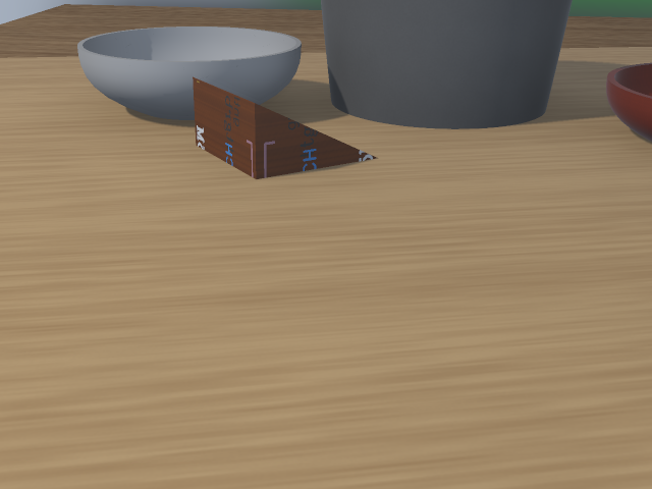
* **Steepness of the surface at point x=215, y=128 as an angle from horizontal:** 90 deg
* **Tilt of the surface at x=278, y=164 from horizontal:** 90 deg
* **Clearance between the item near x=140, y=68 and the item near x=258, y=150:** 0.011 meters
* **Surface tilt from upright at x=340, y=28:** 7 deg
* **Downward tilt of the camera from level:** 22 deg
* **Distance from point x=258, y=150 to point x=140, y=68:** 0.077 meters
